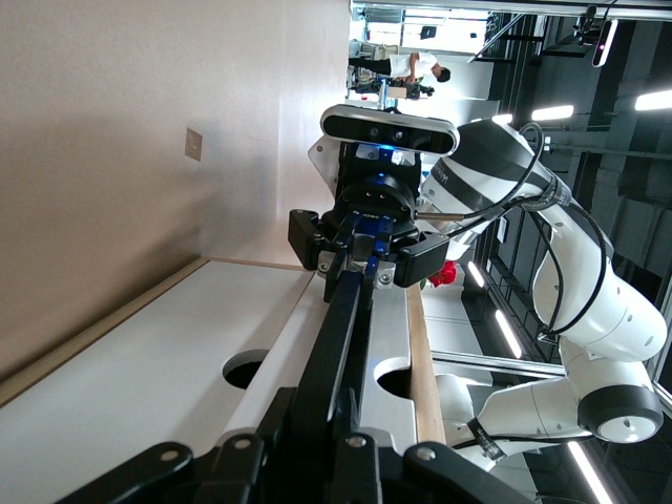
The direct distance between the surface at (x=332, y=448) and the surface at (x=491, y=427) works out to 64.8 cm.
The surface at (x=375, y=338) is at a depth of 25.6 cm.
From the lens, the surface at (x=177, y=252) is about 34.6 cm away.
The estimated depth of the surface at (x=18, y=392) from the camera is 19.2 cm.
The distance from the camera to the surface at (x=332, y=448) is 12.5 cm.
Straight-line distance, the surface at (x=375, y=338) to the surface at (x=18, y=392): 18.7 cm.
